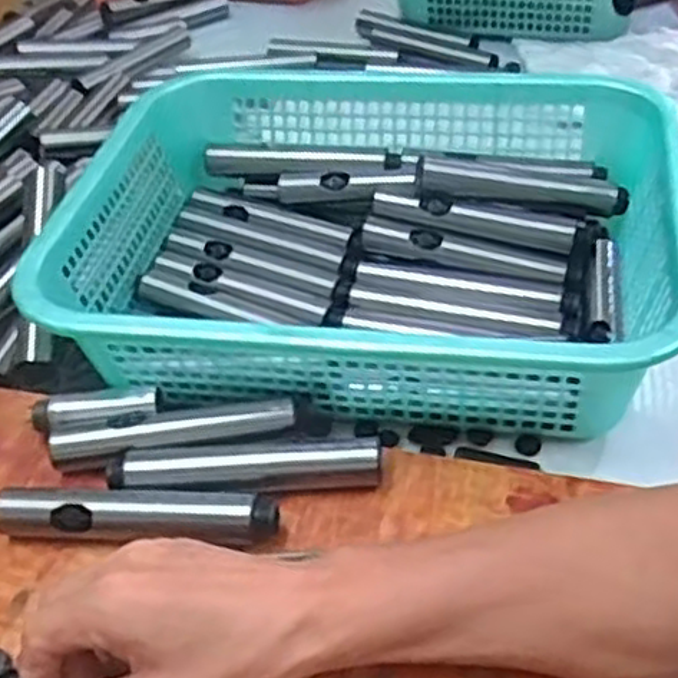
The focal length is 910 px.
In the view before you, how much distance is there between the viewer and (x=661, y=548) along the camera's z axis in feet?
1.298

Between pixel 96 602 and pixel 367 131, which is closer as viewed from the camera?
pixel 96 602

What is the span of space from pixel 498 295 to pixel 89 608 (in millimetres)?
335

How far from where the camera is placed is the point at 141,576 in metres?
0.388

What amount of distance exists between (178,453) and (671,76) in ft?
2.014

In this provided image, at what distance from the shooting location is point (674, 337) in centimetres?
44.9

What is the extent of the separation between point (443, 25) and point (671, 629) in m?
0.716

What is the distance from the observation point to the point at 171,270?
0.642m

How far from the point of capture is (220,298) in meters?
0.613

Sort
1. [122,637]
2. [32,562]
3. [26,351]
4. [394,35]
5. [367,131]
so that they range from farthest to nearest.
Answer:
[394,35]
[367,131]
[26,351]
[32,562]
[122,637]

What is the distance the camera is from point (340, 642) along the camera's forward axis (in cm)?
38.5

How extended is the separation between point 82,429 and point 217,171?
0.877 ft

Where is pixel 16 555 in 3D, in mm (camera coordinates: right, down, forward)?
(-173, 116, 493)

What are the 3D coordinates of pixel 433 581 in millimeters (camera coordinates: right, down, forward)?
(41, 106, 396)

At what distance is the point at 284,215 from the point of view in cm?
68.5

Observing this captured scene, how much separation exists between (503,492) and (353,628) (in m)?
0.143

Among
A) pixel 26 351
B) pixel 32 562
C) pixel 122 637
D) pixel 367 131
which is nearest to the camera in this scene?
pixel 122 637

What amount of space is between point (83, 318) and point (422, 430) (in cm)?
20.4

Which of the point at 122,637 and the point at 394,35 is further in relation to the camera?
the point at 394,35

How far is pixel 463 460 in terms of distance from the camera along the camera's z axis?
513 mm

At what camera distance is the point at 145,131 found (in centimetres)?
66.7

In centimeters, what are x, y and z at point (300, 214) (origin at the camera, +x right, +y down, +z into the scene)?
(-2.9, -9.3, 68.0)
